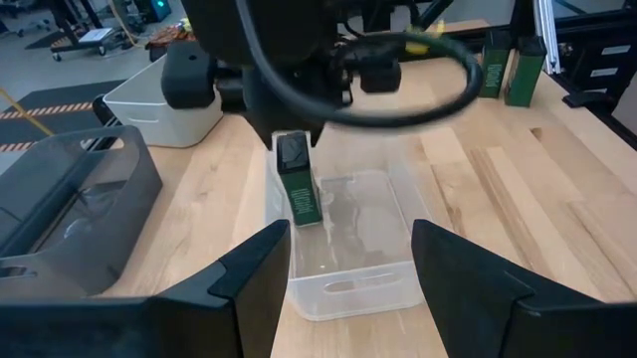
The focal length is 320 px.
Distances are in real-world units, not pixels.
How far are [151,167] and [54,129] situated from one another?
285.4 centimetres

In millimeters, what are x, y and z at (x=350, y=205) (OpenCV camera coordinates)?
(34, 26, 368)

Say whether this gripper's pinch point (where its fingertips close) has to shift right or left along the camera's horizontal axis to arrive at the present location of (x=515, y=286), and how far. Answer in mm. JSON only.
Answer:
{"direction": "right", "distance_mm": 27}

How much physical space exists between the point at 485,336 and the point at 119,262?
0.368 meters

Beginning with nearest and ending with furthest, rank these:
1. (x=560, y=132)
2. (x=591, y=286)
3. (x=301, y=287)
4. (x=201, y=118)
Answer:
(x=301, y=287) < (x=591, y=286) < (x=560, y=132) < (x=201, y=118)

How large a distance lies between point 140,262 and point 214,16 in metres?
0.303

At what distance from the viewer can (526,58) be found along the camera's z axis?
1.380 ft

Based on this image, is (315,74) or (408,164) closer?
(315,74)

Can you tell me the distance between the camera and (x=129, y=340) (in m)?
0.036

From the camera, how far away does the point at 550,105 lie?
0.456 meters

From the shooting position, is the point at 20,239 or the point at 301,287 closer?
the point at 301,287

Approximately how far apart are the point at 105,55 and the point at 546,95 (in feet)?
14.922

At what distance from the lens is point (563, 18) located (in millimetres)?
614

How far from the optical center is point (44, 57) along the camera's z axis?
12.930ft

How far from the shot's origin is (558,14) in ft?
2.060

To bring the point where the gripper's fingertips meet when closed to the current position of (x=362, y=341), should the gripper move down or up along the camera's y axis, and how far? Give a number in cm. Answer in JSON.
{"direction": "down", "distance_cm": 10.9}

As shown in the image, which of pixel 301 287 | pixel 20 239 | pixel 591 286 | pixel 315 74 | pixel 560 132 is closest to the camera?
pixel 315 74

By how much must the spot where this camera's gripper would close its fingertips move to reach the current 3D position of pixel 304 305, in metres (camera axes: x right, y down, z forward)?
(-0.024, 0.082, 0.155)

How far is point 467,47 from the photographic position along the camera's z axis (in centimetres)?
60.2

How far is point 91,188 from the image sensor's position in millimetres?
447

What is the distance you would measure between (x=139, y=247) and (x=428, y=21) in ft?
1.882

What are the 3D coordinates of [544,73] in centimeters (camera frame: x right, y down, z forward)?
(36.7, -18.0, 52.4)

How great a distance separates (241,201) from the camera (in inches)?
15.57

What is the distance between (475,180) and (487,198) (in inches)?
1.14

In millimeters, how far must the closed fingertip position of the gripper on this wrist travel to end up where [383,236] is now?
230

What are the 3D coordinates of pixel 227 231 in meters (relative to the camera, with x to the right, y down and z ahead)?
(-0.105, 0.055, 0.363)

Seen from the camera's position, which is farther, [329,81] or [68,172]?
[68,172]
